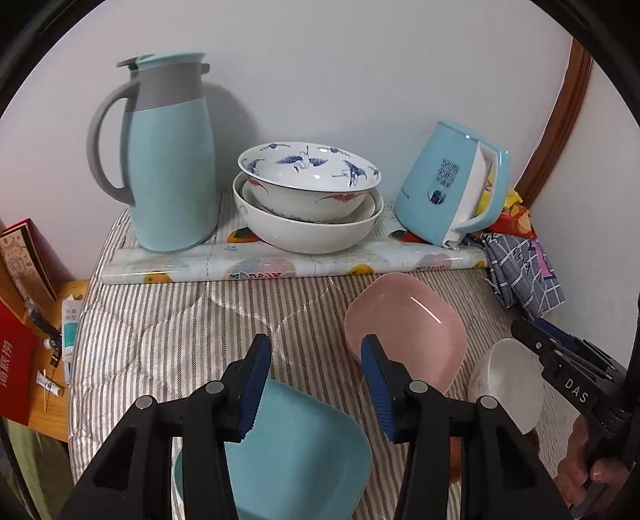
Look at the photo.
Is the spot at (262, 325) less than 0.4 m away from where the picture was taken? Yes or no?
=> yes
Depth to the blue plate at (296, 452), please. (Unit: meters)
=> approximately 0.170 m
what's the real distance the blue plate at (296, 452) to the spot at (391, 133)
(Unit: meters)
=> approximately 0.464 m
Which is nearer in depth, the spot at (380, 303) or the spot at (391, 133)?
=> the spot at (380, 303)
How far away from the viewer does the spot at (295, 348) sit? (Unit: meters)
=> approximately 0.240 m
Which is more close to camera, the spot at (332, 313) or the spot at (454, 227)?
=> the spot at (332, 313)
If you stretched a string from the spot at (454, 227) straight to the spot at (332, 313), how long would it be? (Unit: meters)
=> approximately 0.240 m
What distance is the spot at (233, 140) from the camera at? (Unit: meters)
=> approximately 0.310 m
